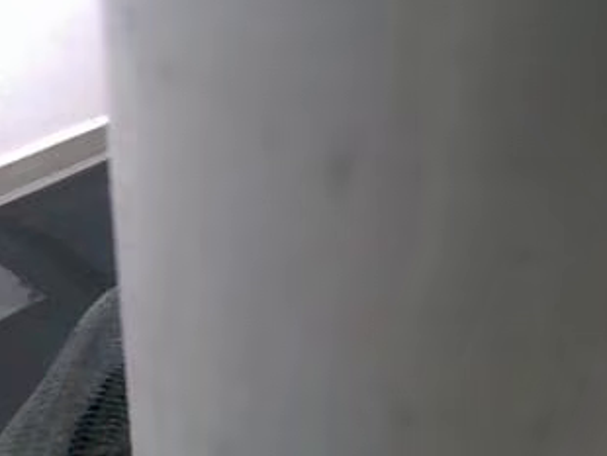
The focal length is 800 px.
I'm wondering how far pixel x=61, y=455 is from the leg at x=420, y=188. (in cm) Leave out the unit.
3.8

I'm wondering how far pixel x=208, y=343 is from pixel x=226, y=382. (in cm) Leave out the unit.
0.3

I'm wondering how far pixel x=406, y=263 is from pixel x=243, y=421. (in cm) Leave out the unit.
1.7

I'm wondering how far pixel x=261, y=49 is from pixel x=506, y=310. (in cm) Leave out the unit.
2.1

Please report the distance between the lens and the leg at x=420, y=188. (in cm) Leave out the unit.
4.3

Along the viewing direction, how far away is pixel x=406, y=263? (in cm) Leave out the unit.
4.6

